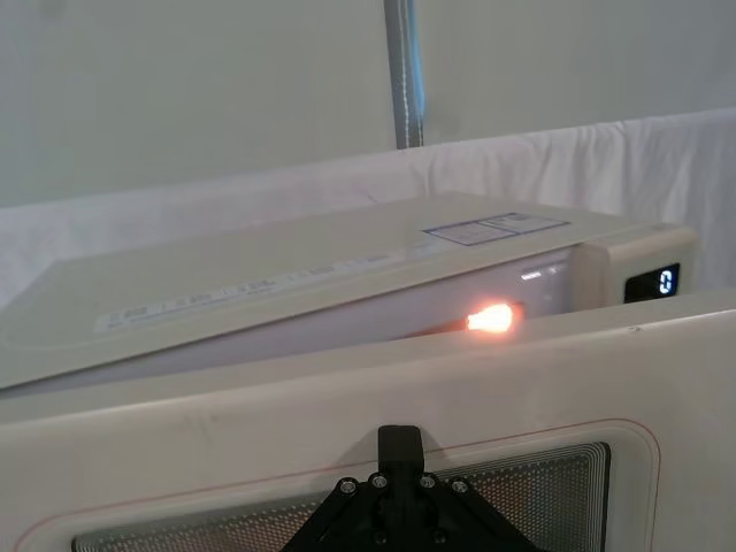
Operator: Tell me the distance from the camera to the orange cavity light near 491,316. I need it in m. Roughly is fine. Number only.
Robot: 0.27
Operator: How far is the spot at 577,254 to the door near 231,454 in m? Roughly is fine. Number only.
Robot: 0.23
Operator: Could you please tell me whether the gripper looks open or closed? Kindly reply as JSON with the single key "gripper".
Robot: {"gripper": "closed"}
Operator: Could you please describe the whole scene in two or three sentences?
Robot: A cream-coloured appliance that looks like a microwave stands with its door open, and an orange light glows inside it. A black gripper is at the bottom of the view, in front of the door's mesh window. White fabric and a plain pale surface with a grey vertical strip are behind the appliance.
Operator: depth of the spot at 115,503
I need it in m. Roughly is fine. Number only.
Robot: 0.16
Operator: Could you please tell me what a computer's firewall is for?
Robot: Blocking unwanted network traffic.
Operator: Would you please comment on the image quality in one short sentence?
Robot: The picture is somewhat soft and grainy, with muted colours.
